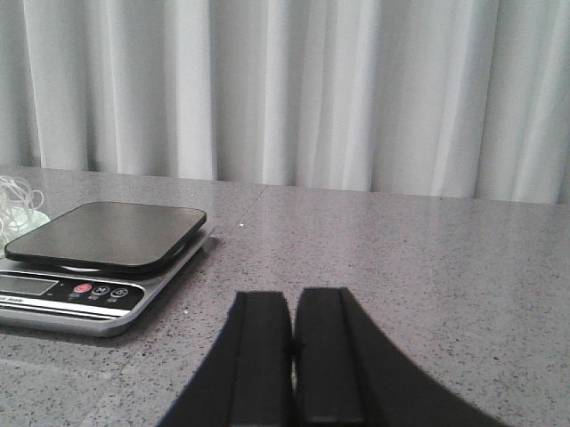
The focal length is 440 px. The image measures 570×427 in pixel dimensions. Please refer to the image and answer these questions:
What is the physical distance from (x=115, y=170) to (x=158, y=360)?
575 millimetres

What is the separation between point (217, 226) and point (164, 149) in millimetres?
313

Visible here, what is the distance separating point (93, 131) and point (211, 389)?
2.658 feet

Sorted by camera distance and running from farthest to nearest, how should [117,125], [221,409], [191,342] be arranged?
[117,125], [191,342], [221,409]

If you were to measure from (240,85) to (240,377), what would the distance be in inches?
27.38

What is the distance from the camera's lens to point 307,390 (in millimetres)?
72

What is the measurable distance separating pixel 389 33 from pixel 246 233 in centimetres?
37.9

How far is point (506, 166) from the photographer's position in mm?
689

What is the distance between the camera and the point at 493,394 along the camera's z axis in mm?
266

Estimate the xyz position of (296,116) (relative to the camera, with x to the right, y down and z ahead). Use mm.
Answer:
(22, -142, 716)

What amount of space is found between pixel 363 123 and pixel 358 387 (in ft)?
2.113

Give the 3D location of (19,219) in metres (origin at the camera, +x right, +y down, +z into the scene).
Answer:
(-0.294, 0.018, 0.495)

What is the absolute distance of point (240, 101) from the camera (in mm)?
736

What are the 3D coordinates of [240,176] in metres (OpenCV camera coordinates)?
(-0.074, -0.046, 0.764)

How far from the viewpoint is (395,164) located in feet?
2.352

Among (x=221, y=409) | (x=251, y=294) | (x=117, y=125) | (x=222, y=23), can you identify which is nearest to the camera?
(x=221, y=409)

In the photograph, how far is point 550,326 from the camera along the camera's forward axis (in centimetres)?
34.2

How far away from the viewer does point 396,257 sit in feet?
1.507

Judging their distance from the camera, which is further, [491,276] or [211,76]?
[211,76]

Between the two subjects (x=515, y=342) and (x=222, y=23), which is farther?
(x=222, y=23)

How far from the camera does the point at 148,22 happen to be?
71.8cm

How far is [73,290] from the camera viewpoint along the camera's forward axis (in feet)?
1.069

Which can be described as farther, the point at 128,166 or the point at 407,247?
the point at 128,166
